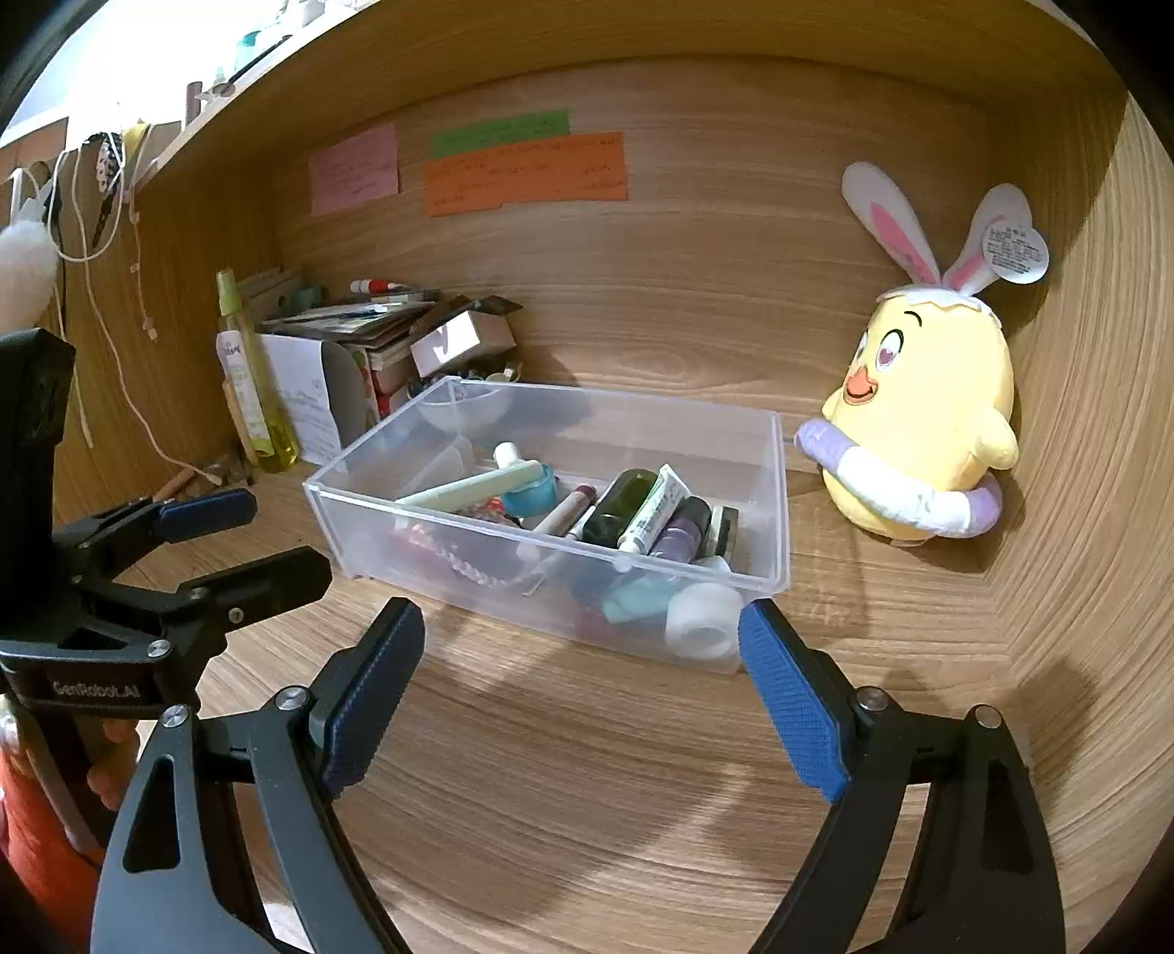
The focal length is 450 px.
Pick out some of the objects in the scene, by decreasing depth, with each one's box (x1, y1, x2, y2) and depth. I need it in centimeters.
- small white box: [411, 311, 515, 379]; 36.9 cm
- pink sticky note: [309, 123, 400, 216]; 36.7 cm
- yellow spray bottle: [216, 269, 299, 473]; 33.7 cm
- orange sticky note: [424, 132, 627, 216]; 31.7 cm
- clear plastic box: [305, 378, 790, 671]; 30.9 cm
- green sticky note: [431, 109, 570, 159]; 30.4 cm
- dark green bottle: [582, 469, 657, 549]; 27.7 cm
- white tube: [396, 460, 543, 513]; 26.2 cm
- white tube: [618, 464, 690, 555]; 26.0 cm
- purple bottle: [649, 497, 712, 563]; 23.2 cm
- yellow plush toy: [795, 163, 1048, 545]; 20.7 cm

